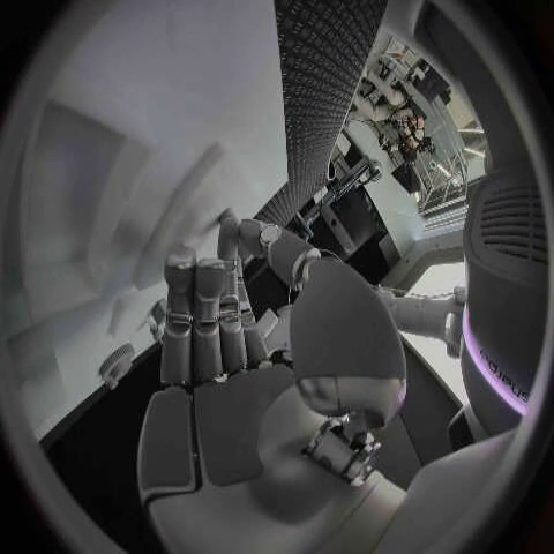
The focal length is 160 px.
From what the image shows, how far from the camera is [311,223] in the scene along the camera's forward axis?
1.023m

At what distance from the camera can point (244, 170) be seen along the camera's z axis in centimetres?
11.5

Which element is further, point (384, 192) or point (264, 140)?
point (384, 192)

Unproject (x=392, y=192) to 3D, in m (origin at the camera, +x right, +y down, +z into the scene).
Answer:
(2.106, -1.181, 2.095)

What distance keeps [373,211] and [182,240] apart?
297.6 cm

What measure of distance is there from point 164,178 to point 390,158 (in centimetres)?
319.1

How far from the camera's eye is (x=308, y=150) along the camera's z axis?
191 millimetres

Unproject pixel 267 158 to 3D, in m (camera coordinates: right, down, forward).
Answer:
(-0.005, -0.087, 0.128)

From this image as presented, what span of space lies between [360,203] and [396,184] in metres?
2.105

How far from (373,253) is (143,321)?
10.228ft

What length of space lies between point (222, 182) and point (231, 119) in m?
0.044

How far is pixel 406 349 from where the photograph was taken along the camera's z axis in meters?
1.400

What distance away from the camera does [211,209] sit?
0.398 ft

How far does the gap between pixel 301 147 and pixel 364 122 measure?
9.668ft

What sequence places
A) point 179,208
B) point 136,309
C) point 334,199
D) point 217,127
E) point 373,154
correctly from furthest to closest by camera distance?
point 373,154, point 334,199, point 136,309, point 179,208, point 217,127

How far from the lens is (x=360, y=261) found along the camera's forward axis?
2.541 m

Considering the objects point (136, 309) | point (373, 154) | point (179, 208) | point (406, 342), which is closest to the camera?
point (179, 208)

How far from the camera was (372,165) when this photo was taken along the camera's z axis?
0.799 metres

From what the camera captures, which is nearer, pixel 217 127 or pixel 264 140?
pixel 217 127

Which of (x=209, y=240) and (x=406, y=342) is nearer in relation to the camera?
(x=209, y=240)

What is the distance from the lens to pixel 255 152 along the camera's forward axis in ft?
0.355

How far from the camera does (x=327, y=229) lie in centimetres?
100.3

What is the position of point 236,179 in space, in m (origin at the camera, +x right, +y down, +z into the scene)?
(-0.031, -0.064, 0.117)
